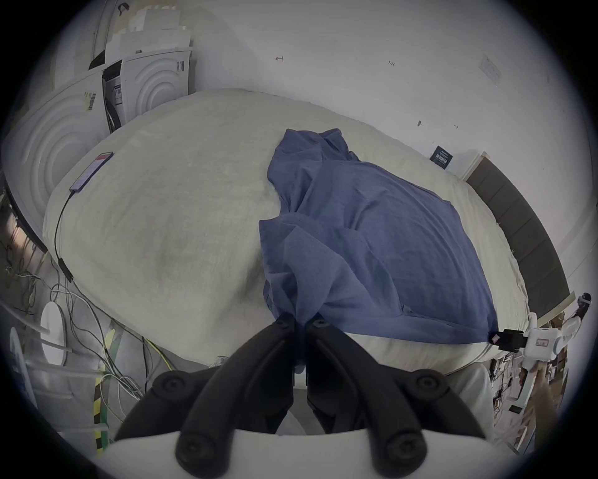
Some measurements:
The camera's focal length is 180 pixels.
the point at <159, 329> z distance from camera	15 cm.
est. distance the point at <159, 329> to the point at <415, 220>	51 cm.
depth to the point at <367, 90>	77 cm.
